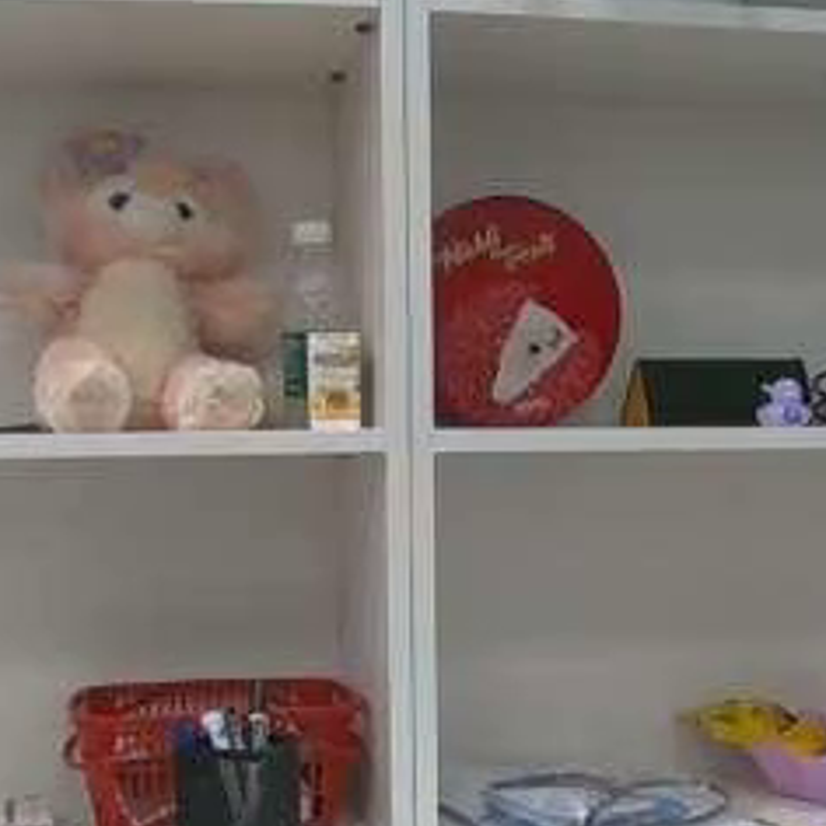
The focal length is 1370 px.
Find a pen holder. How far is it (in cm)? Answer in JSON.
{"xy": [232, 799], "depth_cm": 99.3}
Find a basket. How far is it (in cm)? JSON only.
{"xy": [124, 722], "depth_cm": 108.6}
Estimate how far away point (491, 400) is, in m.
1.231
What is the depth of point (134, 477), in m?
1.253
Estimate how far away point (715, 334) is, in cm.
134.1
